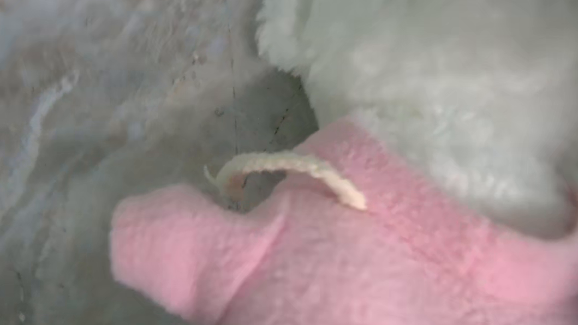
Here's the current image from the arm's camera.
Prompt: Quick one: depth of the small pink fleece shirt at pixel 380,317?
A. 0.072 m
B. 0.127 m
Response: A. 0.072 m

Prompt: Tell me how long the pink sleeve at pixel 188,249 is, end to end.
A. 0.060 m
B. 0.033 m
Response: B. 0.033 m

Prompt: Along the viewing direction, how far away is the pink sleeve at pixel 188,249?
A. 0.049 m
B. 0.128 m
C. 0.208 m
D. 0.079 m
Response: D. 0.079 m

